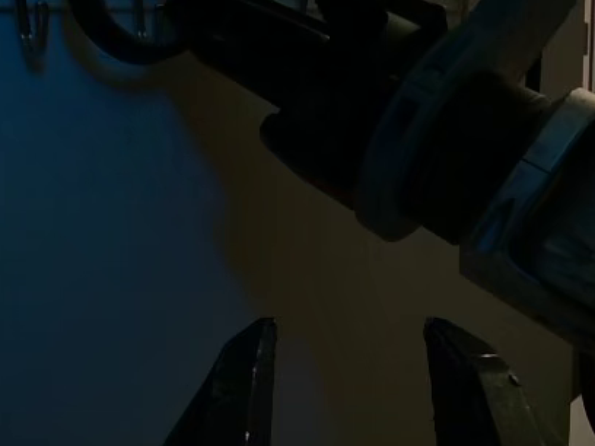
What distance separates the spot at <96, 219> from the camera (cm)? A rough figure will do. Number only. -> 21
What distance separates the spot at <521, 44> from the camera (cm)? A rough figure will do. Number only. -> 16
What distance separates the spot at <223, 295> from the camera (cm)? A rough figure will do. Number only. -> 24
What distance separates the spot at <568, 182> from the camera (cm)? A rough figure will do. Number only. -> 14
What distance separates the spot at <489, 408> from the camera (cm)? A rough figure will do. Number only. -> 8
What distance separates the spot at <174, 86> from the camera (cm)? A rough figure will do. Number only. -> 22
